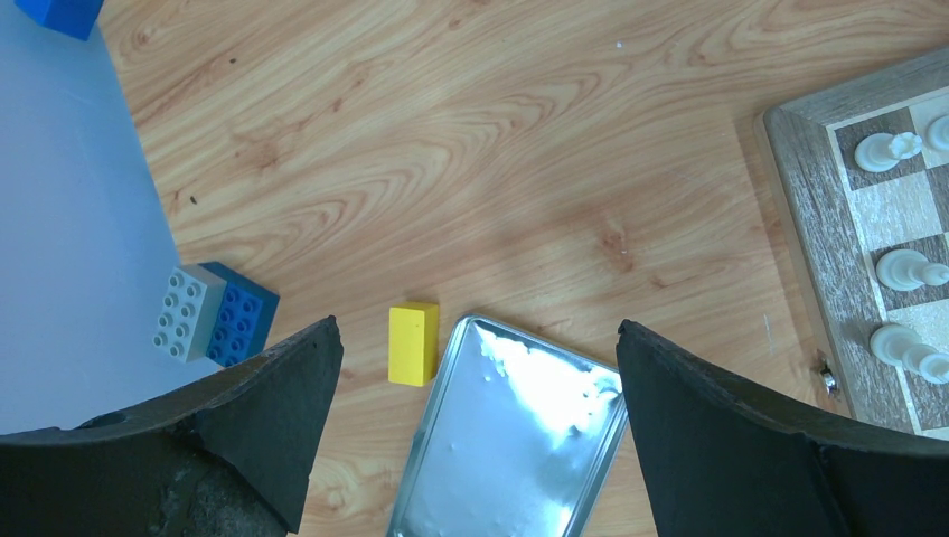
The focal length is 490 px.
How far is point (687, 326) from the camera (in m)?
0.28
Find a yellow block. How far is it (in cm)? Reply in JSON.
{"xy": [413, 316], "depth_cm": 30.5}
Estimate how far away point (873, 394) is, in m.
0.24
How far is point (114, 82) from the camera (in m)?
0.39
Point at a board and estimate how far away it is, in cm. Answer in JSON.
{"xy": [858, 213], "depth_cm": 23.2}
